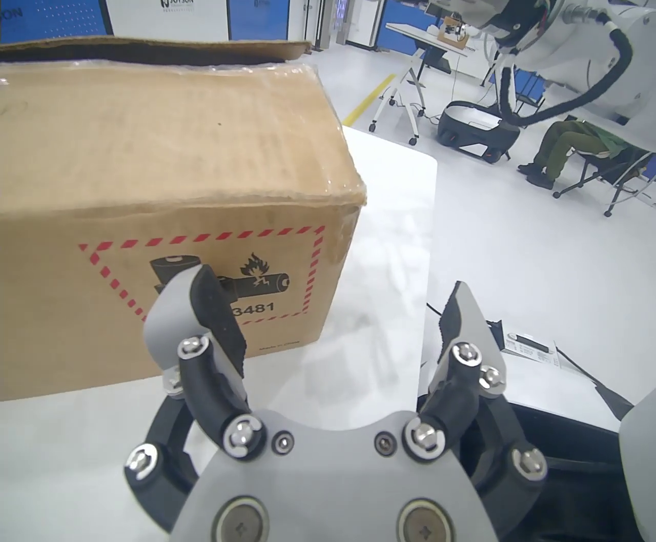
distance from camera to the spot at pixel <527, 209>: 1.87 m
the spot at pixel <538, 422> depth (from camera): 0.45 m
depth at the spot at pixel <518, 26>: 0.17 m
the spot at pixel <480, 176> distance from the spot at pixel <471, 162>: 0.21 m
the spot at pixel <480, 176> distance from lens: 2.07 m
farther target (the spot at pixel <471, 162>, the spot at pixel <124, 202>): The spot at pixel <471, 162>
